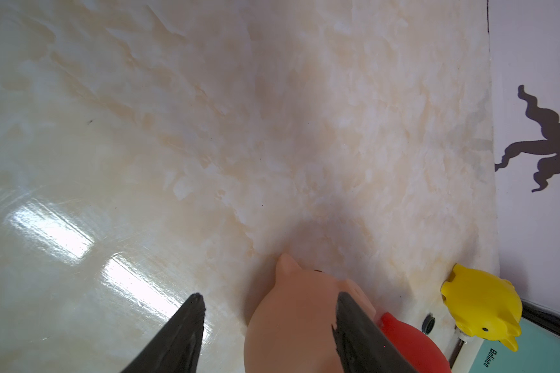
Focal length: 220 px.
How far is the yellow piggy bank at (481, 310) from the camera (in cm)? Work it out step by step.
Physical span ~ 11.2 cm
Endpoints: (473, 335), (494, 275)
Span in pixels = sqrt((494 - 473)**2 + (335 - 275)**2) = 64 px
Distance = focal length * physical span / span in pixels = 220 * 11.2 / 64 = 38.5 cm
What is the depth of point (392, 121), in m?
0.270
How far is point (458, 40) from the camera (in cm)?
30.5
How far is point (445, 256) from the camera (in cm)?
42.5
